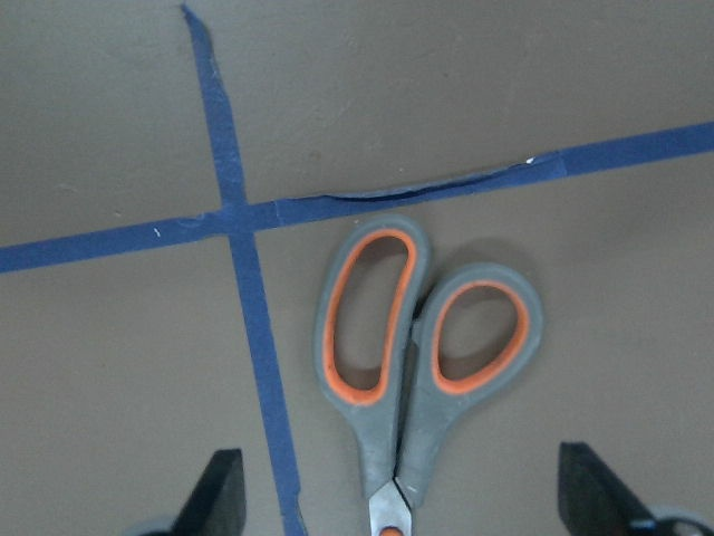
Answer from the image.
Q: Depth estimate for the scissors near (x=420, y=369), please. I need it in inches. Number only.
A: 7.4
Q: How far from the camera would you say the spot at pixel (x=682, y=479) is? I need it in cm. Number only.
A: 19.1
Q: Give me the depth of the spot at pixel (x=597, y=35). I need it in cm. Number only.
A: 17.7
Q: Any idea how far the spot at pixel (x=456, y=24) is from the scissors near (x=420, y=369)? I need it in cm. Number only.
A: 12.2
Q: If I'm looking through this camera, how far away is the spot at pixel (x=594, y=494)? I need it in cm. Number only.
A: 12.3
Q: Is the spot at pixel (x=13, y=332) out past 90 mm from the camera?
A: Yes.
